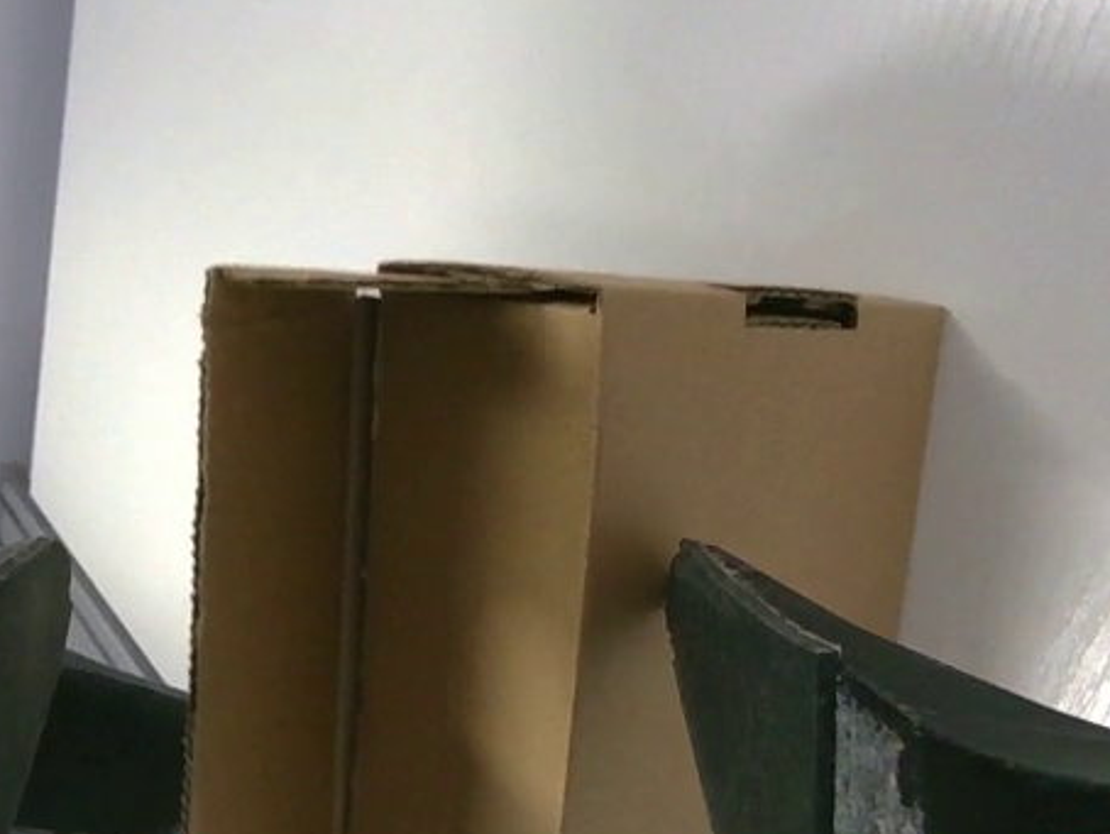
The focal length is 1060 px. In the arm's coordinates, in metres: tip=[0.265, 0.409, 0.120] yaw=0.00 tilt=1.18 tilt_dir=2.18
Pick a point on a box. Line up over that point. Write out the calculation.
Box: at (485, 426)
Spot straight below the gripper: (399, 565)
Gap right in the image ≈ 0.016 m
Gap up in the image ≈ 0.020 m
Image right, in the arm's axes = (cos(yaw), sin(yaw)) = (cos(0.00), sin(0.00)) = (1.000, 0.000)
Image up, in the arm's axes = (-sin(yaw), cos(yaw)) = (0.000, 1.000)
Move = gap right × image right + gap up × image up = 0.016 × (1.000, 0.000) + 0.020 × (0.000, 1.000) = (0.016, 0.020) m
New position = tip + move = (0.265, 0.409) + (0.016, 0.020) = (0.281, 0.429) m
Distance to move = √(0.016² + 0.020²) = 0.026 m
Lined up before moving (within 0.02 m)? 0.026 ≥ 0.02, so no
